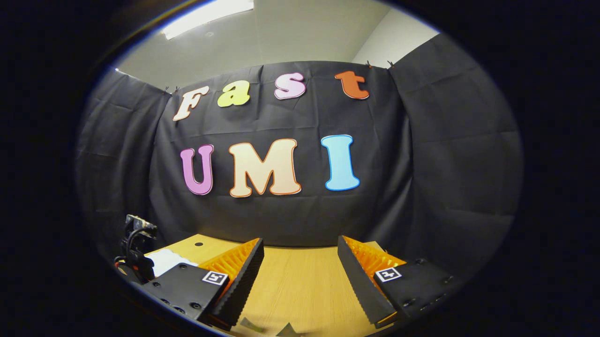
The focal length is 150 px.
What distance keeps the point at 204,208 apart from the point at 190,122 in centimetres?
63.9

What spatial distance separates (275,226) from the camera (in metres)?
0.702

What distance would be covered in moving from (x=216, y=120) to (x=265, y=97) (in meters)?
0.329

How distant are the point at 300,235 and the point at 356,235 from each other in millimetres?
300

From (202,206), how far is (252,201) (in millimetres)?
335

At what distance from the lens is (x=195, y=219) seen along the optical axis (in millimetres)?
716

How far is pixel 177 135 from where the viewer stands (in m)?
0.720

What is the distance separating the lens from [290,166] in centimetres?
71.5

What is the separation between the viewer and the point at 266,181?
27.90 inches

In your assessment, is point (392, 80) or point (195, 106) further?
point (195, 106)

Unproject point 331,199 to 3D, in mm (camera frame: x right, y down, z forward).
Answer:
(150, 146, 695)

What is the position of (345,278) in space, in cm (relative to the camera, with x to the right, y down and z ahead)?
(17.1, 45.3, 40.6)

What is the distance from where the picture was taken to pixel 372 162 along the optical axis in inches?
26.78

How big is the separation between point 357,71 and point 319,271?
4.234 feet

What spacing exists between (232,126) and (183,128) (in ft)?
1.333

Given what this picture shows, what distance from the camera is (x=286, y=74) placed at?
0.753 meters

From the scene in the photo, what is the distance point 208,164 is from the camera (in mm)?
694

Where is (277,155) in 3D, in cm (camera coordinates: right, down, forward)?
(-11.1, -10.0, 71.9)

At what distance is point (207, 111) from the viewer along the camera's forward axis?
0.738 metres
